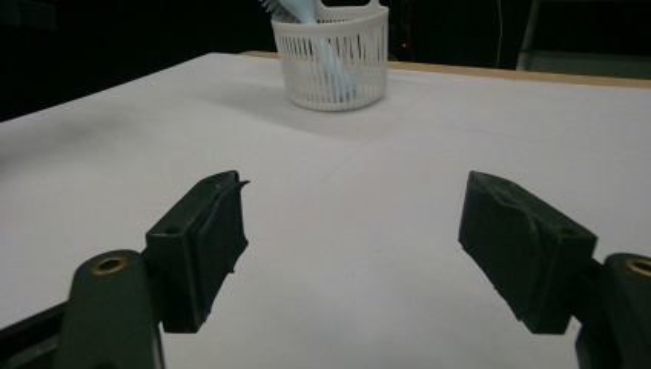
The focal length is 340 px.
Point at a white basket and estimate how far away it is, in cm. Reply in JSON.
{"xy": [333, 49], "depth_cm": 32.9}
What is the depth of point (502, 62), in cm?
147.0
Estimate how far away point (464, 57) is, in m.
1.557
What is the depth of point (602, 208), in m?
0.205
